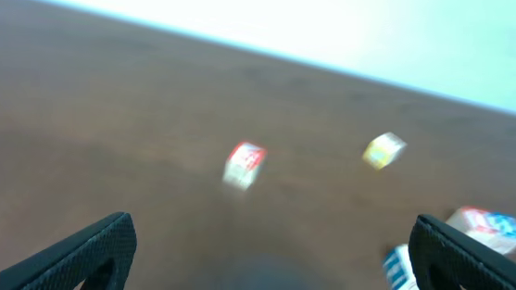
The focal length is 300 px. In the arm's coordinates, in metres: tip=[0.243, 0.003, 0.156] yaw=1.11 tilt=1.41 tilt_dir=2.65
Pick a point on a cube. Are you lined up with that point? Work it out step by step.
Cube: at (493, 228)
Going straight down, the gripper lands: below the image
Gap right in the image ≈ 0.277 m
Gap up in the image ≈ 0.139 m
Image right, in the arm's axes = (cos(yaw), sin(yaw)) = (cos(1.11), sin(1.11)) = (0.445, 0.896)
Image up, in the arm's axes = (-sin(yaw), cos(yaw)) = (-0.896, 0.445)
Move = gap right * image right + gap up * image up = 0.277 * (0.445, 0.896) + 0.139 * (-0.896, 0.445) = (-0.001, 0.310) m
Goal = tip + move = (0.243, 0.003) + (-0.001, 0.310) = (0.242, 0.313) m
Length of the move = sqrt((-0.001)^2 + 0.310^2) = 0.310 m
Lined up (within 0.02 m)? 0.310 >= 0.02, so no
